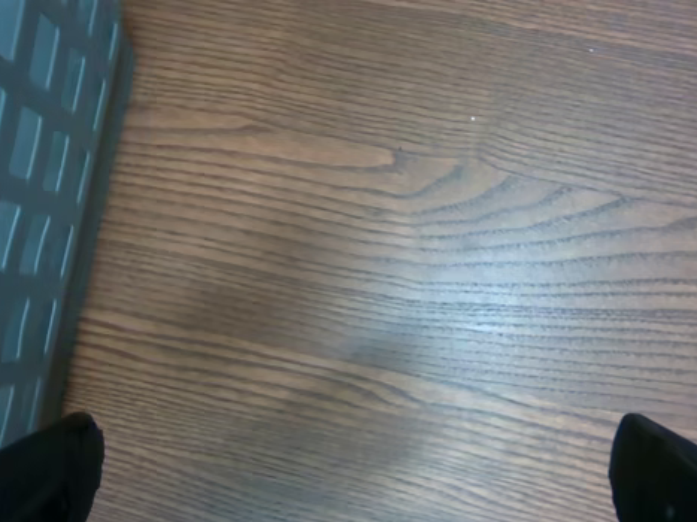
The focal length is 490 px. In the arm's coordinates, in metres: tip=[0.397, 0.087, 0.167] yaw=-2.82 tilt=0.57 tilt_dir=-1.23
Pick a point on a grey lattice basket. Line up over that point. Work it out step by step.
Grey lattice basket: pixel (0, 75)
Going straight down, the gripper lands at: (353, 368)
Offset right in the image ~ -0.120 m
Offset up in the image ~ 0.106 m
Image right, in the arm's axes = (cos(yaw), sin(yaw)) = (cos(-2.82), sin(-2.82)) = (-0.949, -0.316)
Image up, in the arm's axes = (-sin(yaw), cos(yaw)) = (0.316, -0.949)
Move = offset right * image right + offset up * image up = -0.120 * (-0.949, -0.316) + 0.106 * (0.316, -0.949) = (0.147, -0.063) m
New position = tip + move = (0.397, 0.087) + (0.147, -0.063) = (0.544, 0.024) m
Length of the move = sqrt(0.147**2 + (-0.063)**2) = 0.160 m
Lined up already (within 0.02 m)? 0.160 >= 0.02, so no
